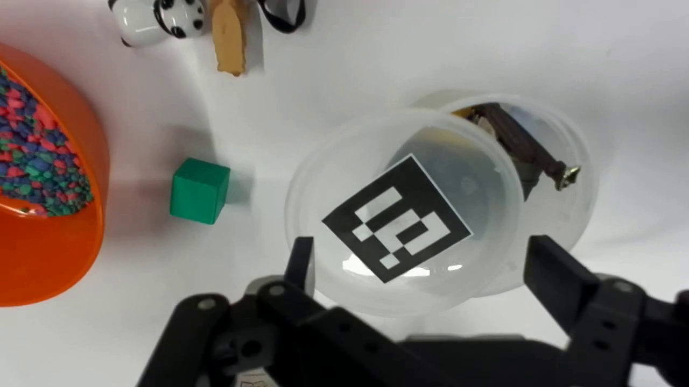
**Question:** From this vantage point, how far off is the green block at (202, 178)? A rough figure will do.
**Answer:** 10 in.

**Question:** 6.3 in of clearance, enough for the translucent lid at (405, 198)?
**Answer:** Yes.

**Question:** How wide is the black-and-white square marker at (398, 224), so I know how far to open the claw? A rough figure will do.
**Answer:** 2 in.

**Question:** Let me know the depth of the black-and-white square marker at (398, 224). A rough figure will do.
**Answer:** 8 in.

